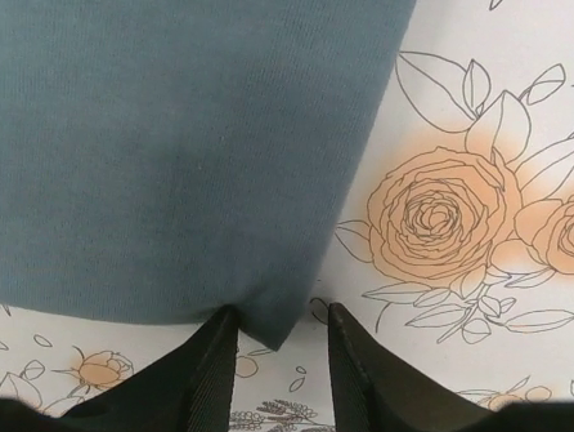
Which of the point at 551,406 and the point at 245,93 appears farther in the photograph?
the point at 245,93

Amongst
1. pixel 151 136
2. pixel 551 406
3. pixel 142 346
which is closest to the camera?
pixel 551 406

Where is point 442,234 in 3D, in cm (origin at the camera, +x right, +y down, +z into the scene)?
(4.2, 0.5, 13.7)

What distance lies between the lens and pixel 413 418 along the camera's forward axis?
0.07 m

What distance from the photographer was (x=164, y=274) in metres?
0.14

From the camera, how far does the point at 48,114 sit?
11.7 cm

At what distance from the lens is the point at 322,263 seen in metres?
0.14

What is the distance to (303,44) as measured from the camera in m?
0.11

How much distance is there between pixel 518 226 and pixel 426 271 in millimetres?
27

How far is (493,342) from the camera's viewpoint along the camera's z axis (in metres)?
0.15

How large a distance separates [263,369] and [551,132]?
10.7 cm

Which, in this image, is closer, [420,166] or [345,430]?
[345,430]

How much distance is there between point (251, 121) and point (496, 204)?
6.7cm

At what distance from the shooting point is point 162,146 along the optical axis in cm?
12.1

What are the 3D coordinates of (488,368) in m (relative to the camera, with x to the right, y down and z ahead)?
(0.065, 0.049, 0.159)

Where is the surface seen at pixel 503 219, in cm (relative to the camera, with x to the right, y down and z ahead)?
(5.8, 0.1, 13.4)

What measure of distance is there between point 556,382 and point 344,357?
97mm

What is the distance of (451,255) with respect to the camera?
14.0 cm

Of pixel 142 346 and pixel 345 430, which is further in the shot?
pixel 142 346

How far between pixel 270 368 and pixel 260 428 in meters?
0.03

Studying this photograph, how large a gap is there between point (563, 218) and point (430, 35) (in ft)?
0.20

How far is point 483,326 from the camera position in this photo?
0.495ft

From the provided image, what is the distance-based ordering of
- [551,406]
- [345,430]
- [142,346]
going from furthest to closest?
1. [142,346]
2. [345,430]
3. [551,406]
